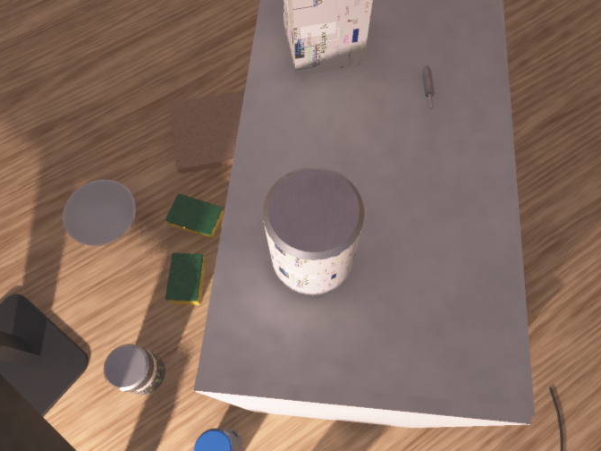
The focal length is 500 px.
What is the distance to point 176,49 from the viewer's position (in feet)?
3.93

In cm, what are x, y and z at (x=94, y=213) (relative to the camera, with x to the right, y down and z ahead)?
(-42.6, -2.5, 103.0)

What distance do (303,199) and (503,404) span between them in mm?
239

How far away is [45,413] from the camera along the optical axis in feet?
2.90

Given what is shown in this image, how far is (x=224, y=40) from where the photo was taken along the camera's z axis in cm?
120.6

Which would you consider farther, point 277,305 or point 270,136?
point 270,136

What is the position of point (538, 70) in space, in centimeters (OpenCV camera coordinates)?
(55.6, -36.2, 115.9)

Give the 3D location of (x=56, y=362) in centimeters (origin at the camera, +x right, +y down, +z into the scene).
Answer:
(-44.6, 25.1, 91.2)

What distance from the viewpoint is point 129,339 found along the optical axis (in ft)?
3.07

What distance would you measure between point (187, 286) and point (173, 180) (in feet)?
0.83

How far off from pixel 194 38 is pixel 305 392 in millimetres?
1024

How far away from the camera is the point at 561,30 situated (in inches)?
47.37

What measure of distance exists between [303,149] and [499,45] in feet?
0.84

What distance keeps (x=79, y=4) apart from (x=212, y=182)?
626 mm

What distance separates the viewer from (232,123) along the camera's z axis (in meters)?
1.09

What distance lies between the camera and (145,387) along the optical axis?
84.2 centimetres

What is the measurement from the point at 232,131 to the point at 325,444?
651 millimetres

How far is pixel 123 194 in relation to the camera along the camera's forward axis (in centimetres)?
101.9

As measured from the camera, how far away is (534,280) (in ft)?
3.17
